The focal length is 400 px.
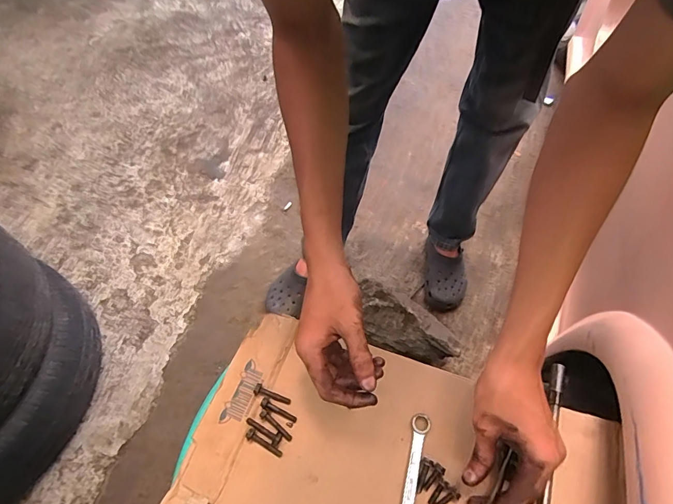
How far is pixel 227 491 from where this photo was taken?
0.384m

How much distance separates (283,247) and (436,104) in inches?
31.19

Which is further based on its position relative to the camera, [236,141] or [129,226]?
[236,141]

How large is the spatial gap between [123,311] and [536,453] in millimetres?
961

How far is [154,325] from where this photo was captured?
3.204ft

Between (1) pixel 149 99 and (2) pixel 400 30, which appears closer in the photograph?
(2) pixel 400 30

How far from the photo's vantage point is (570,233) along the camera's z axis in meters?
0.342

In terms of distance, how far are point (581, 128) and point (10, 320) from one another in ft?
2.669

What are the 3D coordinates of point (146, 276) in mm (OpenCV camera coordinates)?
(-495, 65, 1053)

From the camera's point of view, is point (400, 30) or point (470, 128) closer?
point (400, 30)

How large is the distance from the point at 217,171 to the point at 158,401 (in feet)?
2.270

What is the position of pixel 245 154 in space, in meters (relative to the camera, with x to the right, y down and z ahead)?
(-0.296, -0.316, 1.308)

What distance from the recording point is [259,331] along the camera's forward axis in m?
0.469

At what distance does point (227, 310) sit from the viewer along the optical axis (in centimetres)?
100.2

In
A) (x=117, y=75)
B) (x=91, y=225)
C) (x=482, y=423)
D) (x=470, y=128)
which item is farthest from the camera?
(x=117, y=75)

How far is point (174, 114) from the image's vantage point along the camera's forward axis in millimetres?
1410

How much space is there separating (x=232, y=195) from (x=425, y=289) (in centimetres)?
63.3

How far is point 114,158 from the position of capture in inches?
50.29

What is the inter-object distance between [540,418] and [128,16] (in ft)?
6.998

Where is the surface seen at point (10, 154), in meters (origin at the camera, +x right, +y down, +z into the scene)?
(-1.023, -0.305, 1.263)

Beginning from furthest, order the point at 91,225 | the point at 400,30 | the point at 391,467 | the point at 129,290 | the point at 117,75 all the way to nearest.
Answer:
the point at 117,75
the point at 91,225
the point at 129,290
the point at 400,30
the point at 391,467

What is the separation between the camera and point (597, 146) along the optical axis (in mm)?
329

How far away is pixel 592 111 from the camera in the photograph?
332mm
